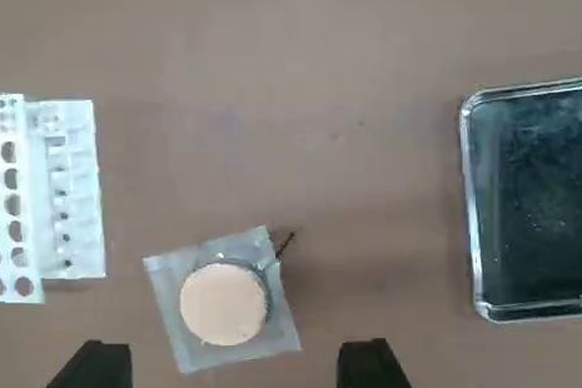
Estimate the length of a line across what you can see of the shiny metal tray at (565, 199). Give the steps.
True span ≈ 26.7 cm
Opposite edges: (559, 80), (578, 317)
Apparent span = √((578 − 559)² + (317 − 80)²) = 238 px
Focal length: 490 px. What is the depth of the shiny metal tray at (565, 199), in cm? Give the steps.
Depth = focal length × true span / apparent span = 490 × 26.7 / 238 = 55.0 cm
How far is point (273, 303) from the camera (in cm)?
46.3
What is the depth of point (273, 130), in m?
0.566
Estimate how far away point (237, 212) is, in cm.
58.2
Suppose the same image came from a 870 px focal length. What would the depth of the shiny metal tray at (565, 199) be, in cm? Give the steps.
Depth = focal length × true span / apparent span = 870 × 26.7 / 238 = 97.6 cm
